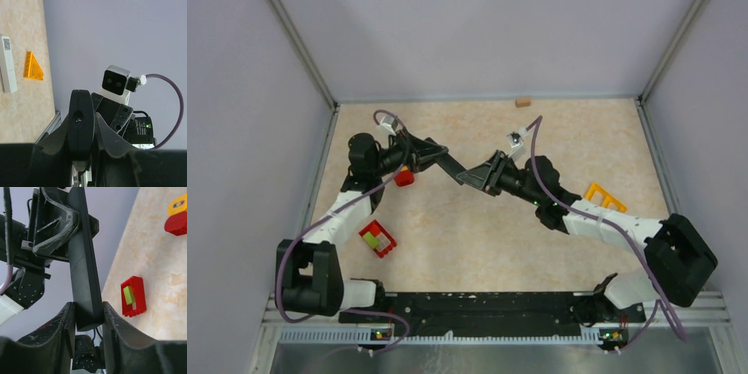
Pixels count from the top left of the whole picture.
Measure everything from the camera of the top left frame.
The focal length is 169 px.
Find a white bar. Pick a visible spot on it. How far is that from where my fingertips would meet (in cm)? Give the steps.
Where the fingertips would meet: at (84, 115), depth ≈ 14.9 cm
White bar: at (6, 64), depth ≈ 43.5 cm
Ahead = object depth - fingertip depth = 43.5 - 14.9 = 28.6 cm
Right of the fingertips ≈ -20.3 cm
Down from the fingertips ≈ -9.5 cm
Straight-line distance = sqrt(ahead^2 + right^2 + down^2) = sqrt(28.6^2 + (-20.3)^2 + (-9.5)^2) = 36.3 cm
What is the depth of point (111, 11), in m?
0.76
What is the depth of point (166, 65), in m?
0.79
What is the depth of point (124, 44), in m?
0.79
